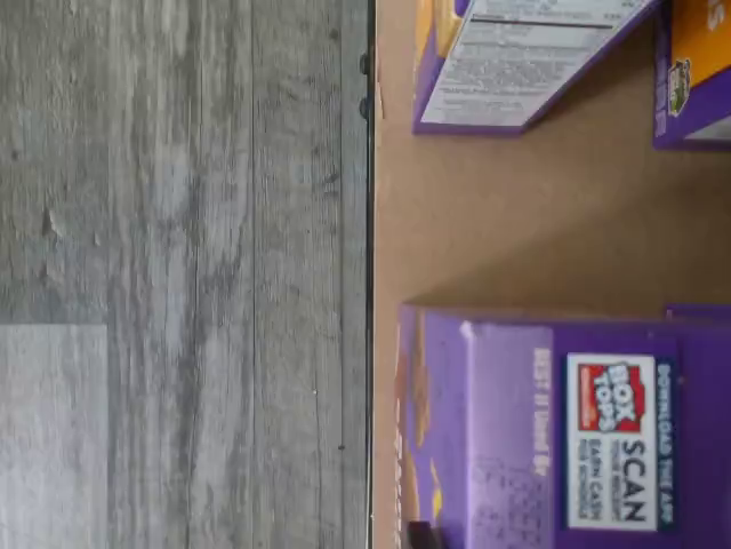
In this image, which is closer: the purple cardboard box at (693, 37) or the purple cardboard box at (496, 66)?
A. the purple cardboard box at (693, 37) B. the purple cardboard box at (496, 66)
B
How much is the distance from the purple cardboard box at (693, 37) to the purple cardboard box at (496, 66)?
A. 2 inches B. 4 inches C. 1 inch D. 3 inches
B
